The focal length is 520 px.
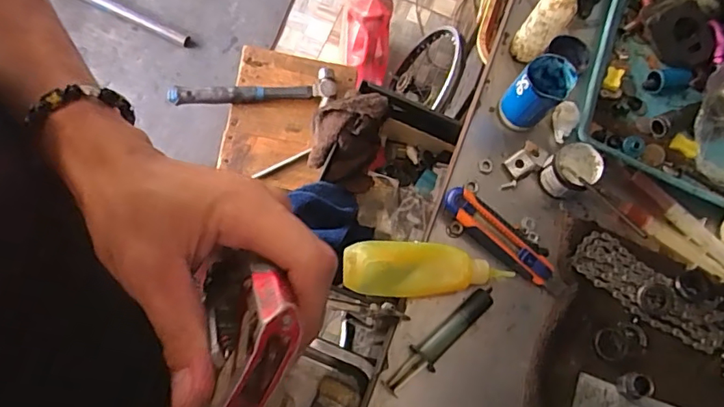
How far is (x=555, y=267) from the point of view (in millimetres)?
582

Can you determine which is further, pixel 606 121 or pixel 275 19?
pixel 275 19

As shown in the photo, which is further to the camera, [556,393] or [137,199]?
[556,393]

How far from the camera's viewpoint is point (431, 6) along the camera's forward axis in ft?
5.88

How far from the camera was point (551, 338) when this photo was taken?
1.838 feet

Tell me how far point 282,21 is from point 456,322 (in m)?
1.40

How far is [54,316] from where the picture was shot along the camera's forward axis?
1.116 ft

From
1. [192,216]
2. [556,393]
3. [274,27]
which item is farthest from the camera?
[274,27]

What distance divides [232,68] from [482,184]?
119.0 centimetres

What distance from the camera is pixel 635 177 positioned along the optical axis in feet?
2.01

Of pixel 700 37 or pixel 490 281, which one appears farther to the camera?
pixel 700 37

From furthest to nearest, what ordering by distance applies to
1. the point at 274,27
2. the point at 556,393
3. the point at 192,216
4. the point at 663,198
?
the point at 274,27, the point at 663,198, the point at 556,393, the point at 192,216

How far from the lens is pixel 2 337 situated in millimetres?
325

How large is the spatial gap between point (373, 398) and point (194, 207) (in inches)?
14.65

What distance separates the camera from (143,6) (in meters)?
1.68

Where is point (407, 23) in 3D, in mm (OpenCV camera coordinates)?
(153, -602, 1745)

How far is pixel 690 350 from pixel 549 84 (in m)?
0.33

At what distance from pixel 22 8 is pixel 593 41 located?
0.63 m

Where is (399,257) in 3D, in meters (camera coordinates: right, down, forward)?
(0.039, 0.056, 0.541)

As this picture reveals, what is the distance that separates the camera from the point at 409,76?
1462 millimetres

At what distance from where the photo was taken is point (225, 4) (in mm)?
1675

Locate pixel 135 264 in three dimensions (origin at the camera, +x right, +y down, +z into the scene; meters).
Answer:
(-0.098, 0.026, 0.225)

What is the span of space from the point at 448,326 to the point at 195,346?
0.37 meters
